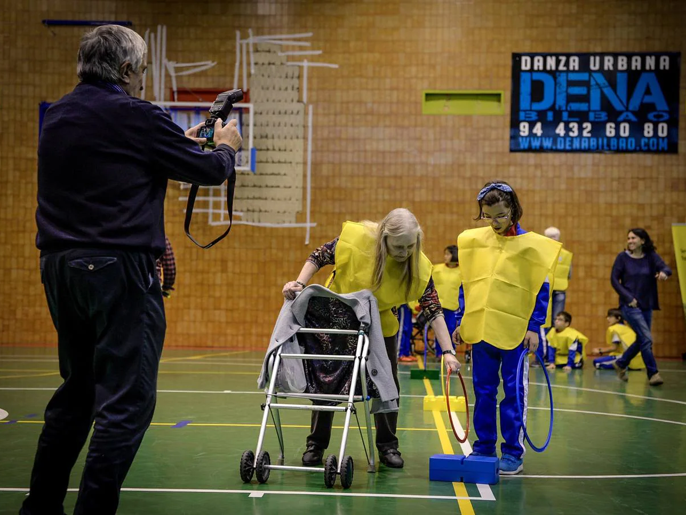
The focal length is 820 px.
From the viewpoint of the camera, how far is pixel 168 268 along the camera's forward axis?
29.9 feet

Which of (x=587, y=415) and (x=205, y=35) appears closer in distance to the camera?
(x=587, y=415)

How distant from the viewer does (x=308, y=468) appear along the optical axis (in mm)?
4500

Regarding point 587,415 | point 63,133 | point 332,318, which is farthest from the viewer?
point 587,415

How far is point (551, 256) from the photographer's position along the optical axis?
5138 millimetres

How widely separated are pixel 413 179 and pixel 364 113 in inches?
56.4

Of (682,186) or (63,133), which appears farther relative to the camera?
(682,186)

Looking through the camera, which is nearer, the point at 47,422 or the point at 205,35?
the point at 47,422

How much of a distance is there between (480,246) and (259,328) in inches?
363

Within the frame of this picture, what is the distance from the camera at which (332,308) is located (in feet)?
16.2

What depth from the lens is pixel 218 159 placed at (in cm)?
295

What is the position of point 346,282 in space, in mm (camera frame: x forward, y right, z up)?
(5078, 23, -158)

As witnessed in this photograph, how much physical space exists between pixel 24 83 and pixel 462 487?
40.1ft

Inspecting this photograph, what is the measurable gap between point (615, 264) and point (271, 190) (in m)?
6.03

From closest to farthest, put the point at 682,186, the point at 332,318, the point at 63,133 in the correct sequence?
the point at 63,133 < the point at 332,318 < the point at 682,186

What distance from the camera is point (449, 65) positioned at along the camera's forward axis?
46.0ft

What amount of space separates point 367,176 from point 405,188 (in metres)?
0.68

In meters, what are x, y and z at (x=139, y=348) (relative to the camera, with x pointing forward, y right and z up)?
(2.76, -0.69, -0.31)

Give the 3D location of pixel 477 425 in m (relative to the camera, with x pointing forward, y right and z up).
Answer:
(5.03, 0.83, -1.03)

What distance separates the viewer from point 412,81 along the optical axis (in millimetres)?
14060

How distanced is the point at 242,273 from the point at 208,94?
3166 mm

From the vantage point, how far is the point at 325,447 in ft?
16.8

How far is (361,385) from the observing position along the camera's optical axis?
4.84m
